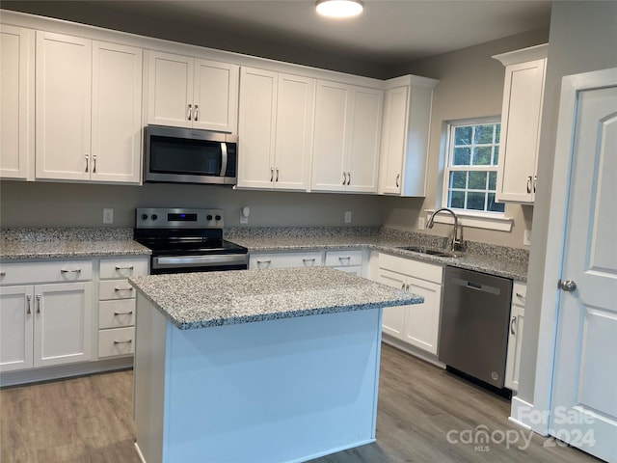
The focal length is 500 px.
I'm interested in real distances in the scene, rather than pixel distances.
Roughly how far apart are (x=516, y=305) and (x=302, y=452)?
1.65 meters

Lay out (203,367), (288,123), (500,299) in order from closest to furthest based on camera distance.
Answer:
(203,367)
(500,299)
(288,123)

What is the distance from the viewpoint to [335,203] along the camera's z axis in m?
4.88

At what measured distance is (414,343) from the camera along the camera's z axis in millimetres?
3965

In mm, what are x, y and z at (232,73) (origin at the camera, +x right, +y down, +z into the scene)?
(-582, -1212, 3840)

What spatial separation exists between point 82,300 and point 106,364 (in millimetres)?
519

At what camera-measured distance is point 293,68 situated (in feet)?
13.5

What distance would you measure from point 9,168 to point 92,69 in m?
0.84

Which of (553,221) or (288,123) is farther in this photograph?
(288,123)

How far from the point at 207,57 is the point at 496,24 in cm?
211

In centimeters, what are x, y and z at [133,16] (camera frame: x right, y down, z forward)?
(-132, -162, 377)

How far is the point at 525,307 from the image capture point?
2.94 meters

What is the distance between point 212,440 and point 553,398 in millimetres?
1897

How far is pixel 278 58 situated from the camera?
4383 mm

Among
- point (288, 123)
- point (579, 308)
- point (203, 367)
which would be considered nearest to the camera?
point (203, 367)

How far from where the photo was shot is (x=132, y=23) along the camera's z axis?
378cm

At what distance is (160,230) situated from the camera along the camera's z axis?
397 centimetres

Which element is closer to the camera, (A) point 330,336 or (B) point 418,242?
(A) point 330,336

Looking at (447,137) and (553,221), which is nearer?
(553,221)

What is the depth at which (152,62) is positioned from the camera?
3.55 metres

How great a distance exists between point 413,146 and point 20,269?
10.5ft

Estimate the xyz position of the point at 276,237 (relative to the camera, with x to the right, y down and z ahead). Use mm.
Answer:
(-291, 56, 4492)

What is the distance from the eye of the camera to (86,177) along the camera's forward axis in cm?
343
